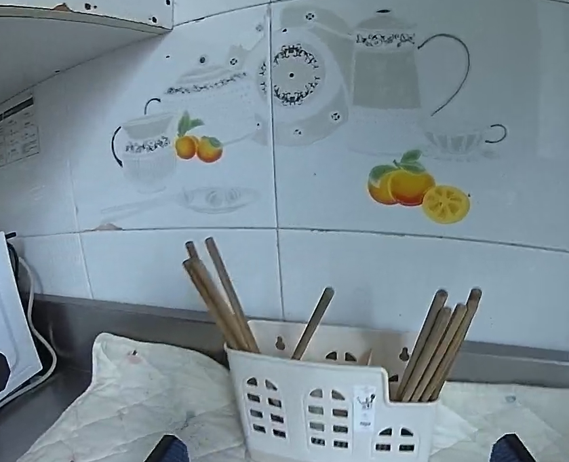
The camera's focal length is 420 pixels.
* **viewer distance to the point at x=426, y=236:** 394 millimetres
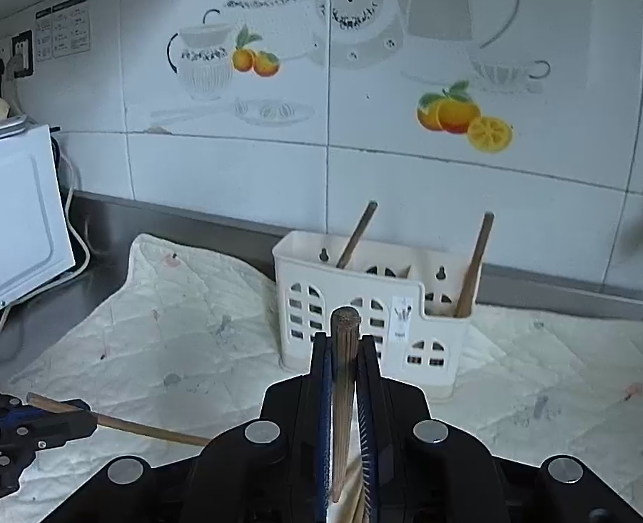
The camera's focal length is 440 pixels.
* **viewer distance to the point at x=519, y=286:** 439 millimetres
